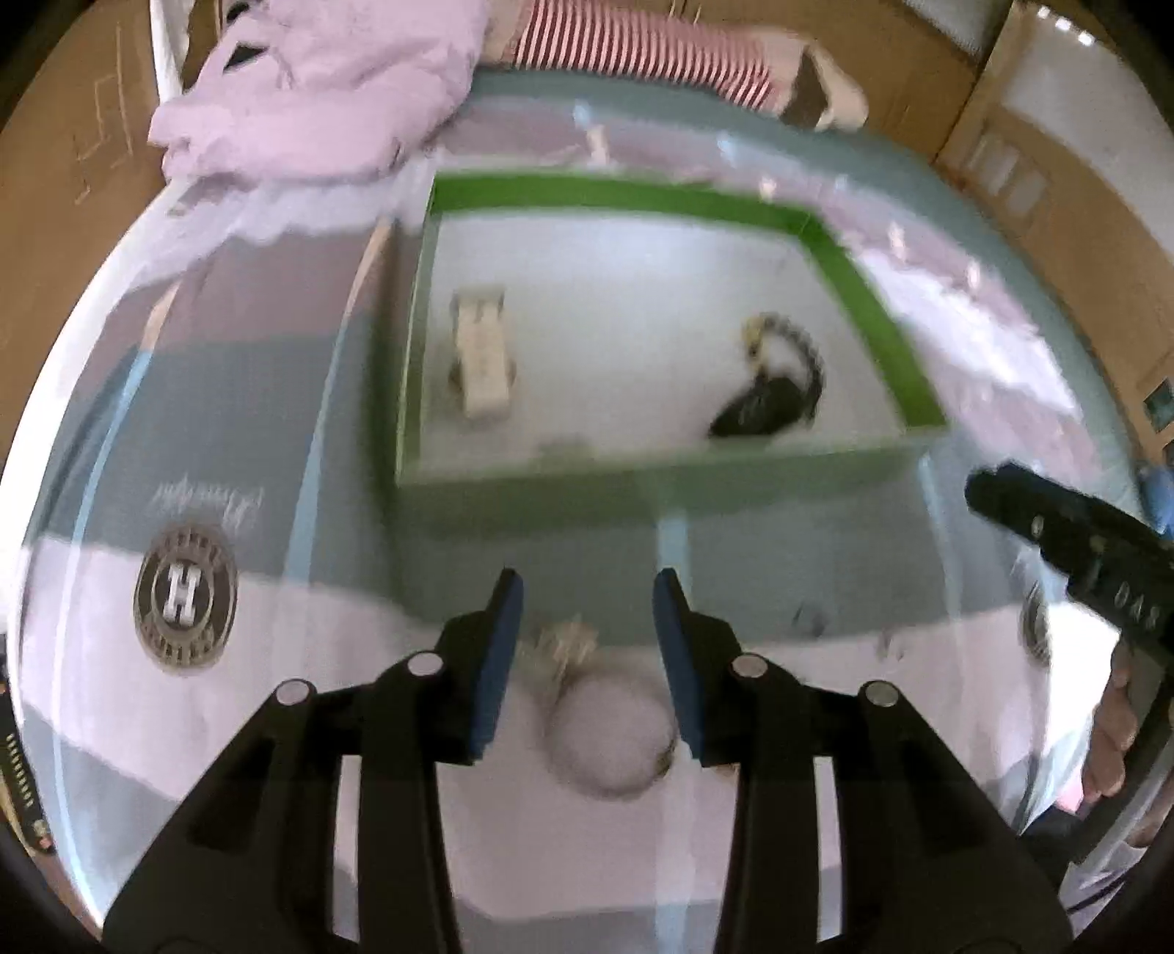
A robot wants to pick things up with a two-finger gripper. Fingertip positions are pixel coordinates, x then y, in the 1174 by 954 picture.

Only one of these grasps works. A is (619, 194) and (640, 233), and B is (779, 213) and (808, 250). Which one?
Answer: A

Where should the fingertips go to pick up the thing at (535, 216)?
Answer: [[752, 429], [781, 532]]

